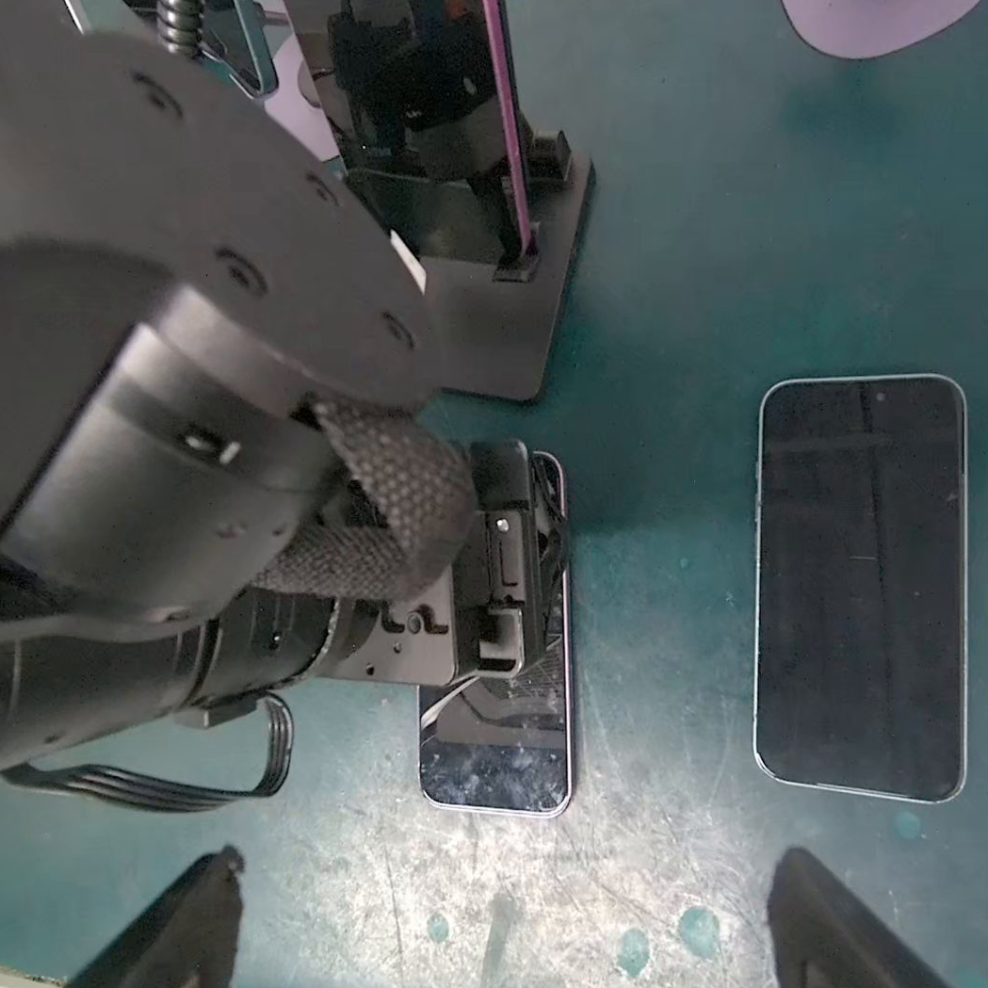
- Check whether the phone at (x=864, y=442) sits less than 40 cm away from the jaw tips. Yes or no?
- Yes
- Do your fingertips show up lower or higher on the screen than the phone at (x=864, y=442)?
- Lower
